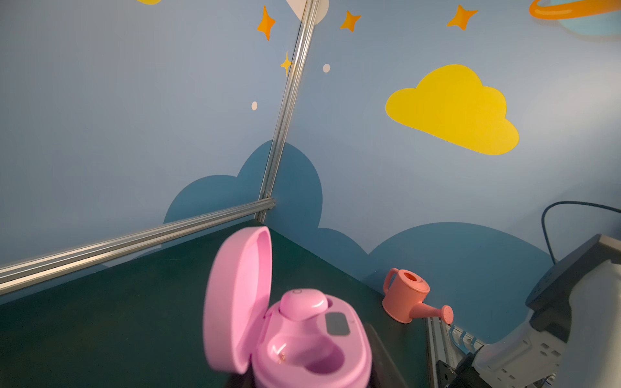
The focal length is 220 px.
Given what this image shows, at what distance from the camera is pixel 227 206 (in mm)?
726

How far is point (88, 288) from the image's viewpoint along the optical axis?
41.6 cm

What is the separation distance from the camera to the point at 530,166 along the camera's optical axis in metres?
0.553

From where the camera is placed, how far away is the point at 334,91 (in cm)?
70.0

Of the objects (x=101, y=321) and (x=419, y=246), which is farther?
(x=419, y=246)

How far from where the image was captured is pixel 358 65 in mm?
659

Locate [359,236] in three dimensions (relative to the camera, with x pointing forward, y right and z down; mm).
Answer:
(761, 185, 86)

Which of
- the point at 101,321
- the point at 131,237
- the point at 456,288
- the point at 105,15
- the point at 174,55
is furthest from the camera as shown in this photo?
the point at 456,288

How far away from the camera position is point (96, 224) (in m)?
0.427

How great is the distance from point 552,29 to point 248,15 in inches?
27.46

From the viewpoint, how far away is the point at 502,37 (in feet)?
1.737

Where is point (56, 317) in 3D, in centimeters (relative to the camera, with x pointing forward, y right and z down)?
(35.6, -41.2, 16.4)

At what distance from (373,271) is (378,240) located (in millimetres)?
108

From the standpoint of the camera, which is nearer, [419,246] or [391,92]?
[391,92]

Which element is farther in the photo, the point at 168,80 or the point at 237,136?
the point at 237,136

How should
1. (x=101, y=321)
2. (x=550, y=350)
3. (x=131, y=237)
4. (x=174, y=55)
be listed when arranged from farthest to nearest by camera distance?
(x=131, y=237)
(x=174, y=55)
(x=101, y=321)
(x=550, y=350)

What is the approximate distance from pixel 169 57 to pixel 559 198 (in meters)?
0.936

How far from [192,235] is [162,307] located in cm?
24.0

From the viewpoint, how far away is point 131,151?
1.403ft

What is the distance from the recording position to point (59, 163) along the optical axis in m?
0.350

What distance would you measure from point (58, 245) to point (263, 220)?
1.870ft

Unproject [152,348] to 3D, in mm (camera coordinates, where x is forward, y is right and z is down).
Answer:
(366, -260, 217)

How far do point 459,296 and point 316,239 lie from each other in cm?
48.7
